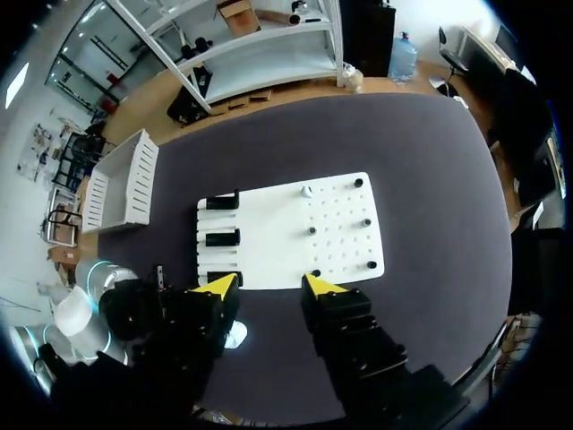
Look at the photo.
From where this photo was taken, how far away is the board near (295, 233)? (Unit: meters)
0.275m
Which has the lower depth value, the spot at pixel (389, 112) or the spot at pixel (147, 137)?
The spot at pixel (389, 112)
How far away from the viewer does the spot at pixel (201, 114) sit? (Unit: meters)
1.455m
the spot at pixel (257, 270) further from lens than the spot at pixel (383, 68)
No
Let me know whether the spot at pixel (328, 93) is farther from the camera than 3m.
No
